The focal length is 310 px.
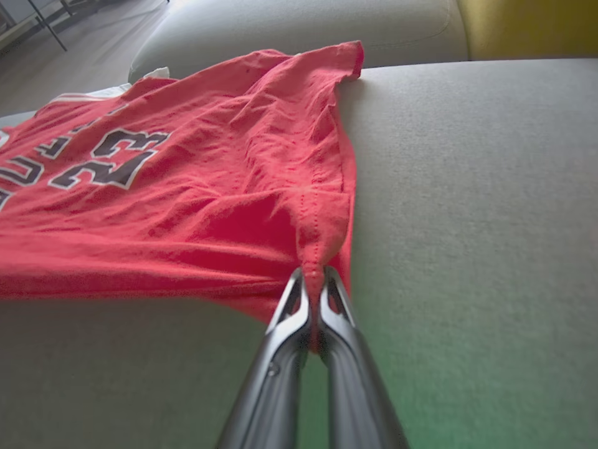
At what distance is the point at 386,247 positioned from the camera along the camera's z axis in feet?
0.540

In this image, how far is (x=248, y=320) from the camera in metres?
0.155

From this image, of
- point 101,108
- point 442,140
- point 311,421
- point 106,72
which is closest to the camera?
point 311,421

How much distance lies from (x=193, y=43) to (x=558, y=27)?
0.500 meters

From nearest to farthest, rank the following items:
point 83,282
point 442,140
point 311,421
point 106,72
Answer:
point 311,421 < point 83,282 < point 442,140 < point 106,72

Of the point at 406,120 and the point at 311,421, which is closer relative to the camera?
the point at 311,421

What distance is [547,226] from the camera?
0.155m

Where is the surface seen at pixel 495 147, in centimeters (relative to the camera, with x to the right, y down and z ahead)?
(12.6, -4.9, 19.7)

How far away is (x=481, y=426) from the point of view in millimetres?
110

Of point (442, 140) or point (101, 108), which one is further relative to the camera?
point (101, 108)

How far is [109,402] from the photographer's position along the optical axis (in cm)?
14.6

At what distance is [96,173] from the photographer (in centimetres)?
22.4

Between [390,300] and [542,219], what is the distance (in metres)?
0.094

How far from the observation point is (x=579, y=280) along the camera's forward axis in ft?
0.441

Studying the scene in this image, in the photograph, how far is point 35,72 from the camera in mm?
1806

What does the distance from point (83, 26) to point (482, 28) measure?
8.808 ft

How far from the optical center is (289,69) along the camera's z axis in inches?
10.57

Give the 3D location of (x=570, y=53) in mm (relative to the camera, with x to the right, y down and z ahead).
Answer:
(319, -202, 354)

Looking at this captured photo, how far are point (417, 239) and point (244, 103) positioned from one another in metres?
0.173

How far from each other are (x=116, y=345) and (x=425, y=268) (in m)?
0.168

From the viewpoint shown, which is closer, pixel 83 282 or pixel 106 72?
pixel 83 282

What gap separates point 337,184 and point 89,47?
232.9 centimetres

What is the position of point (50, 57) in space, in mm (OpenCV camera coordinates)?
(-1490, -1005, 1920)
